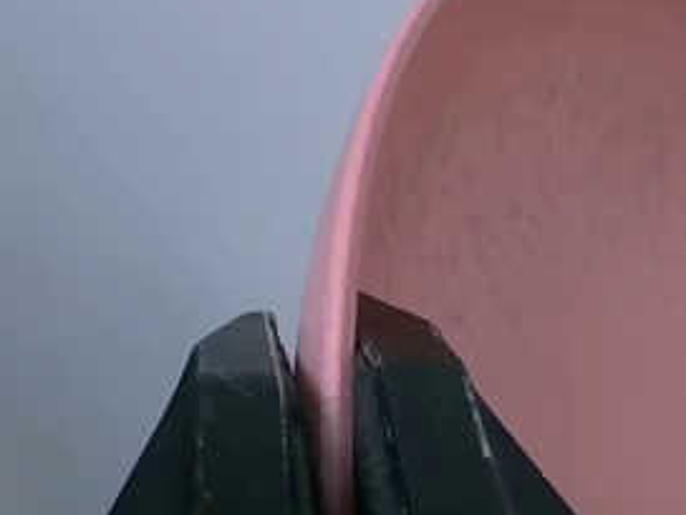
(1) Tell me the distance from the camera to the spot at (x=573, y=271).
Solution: about 154 millimetres
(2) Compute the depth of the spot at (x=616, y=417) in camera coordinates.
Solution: about 153 millimetres
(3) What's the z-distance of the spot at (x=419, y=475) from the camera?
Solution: about 68 millimetres
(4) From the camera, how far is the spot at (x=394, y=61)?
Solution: about 106 millimetres
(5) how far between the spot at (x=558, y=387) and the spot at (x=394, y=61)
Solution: about 60 millimetres
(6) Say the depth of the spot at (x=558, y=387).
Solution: about 145 millimetres
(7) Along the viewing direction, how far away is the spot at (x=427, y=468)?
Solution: about 69 millimetres
